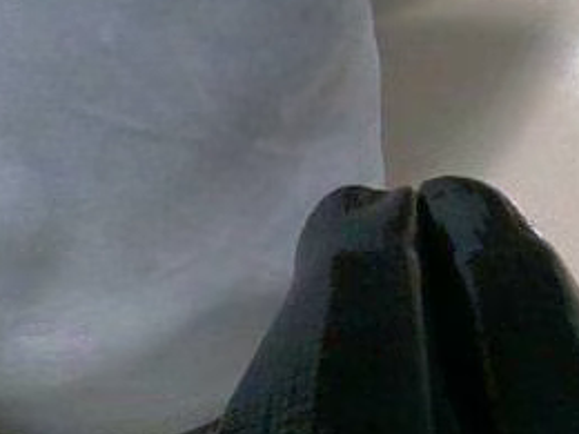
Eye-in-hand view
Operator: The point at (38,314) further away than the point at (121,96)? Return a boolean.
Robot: true
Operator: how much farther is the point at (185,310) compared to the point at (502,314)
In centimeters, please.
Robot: roughly 26.8 centimetres
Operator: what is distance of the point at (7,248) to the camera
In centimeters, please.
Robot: roughly 29.6 centimetres
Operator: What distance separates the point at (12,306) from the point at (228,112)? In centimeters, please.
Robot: roughly 11.3 centimetres
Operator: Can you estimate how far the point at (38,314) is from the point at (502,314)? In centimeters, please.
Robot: roughly 27.7 centimetres
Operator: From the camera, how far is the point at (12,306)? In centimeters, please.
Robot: roughly 32.1 centimetres
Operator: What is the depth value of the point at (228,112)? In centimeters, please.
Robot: roughly 26.6 centimetres
